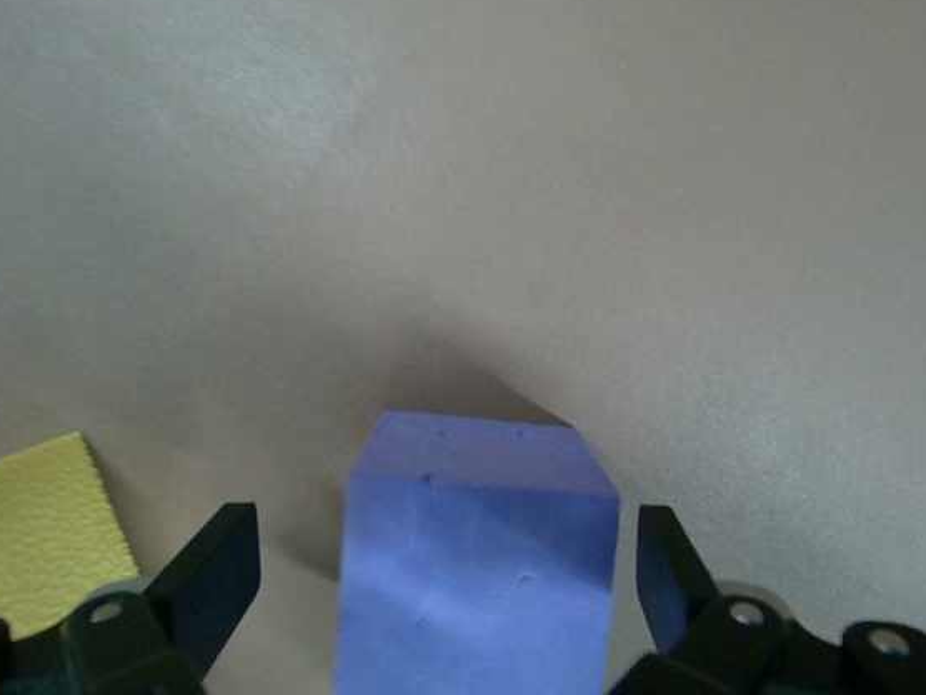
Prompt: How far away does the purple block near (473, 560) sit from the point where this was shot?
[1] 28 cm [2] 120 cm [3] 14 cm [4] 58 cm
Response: [3] 14 cm

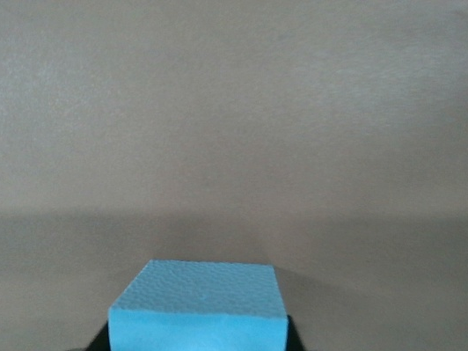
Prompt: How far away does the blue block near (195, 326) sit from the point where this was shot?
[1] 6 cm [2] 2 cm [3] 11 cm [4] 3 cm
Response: [3] 11 cm

